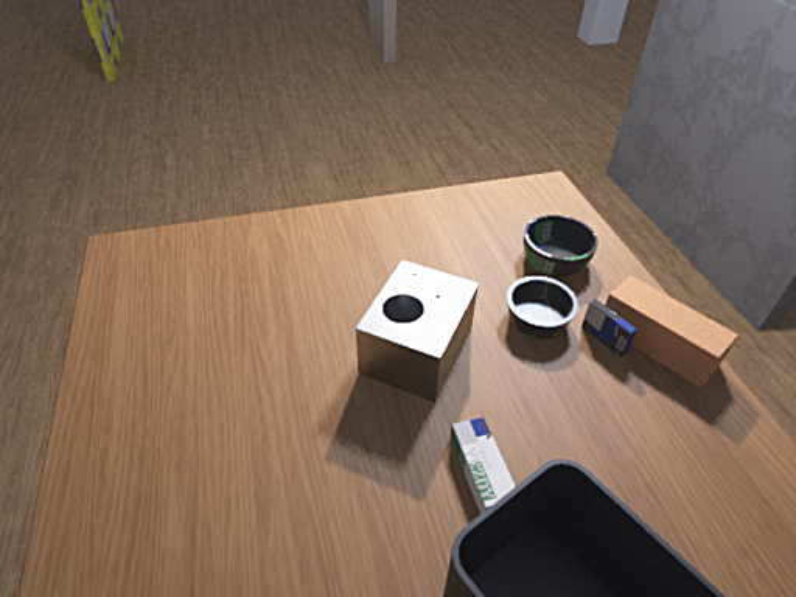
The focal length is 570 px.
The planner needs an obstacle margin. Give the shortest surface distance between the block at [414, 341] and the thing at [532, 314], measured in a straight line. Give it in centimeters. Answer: around 4 centimeters
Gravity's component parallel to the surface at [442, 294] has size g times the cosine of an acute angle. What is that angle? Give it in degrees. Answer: around 89°
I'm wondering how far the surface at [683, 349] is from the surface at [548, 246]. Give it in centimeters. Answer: around 21 centimeters
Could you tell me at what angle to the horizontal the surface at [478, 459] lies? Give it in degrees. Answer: around 1°
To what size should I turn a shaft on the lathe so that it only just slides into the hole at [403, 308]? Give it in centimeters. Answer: around 4 centimeters
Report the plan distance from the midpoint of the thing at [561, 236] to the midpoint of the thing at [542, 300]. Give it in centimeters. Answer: around 11 centimeters
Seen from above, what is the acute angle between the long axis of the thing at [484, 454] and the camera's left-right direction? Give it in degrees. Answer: around 74°
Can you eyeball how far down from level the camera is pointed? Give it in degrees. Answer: around 44°
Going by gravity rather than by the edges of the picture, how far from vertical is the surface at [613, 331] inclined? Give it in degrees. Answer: around 1°
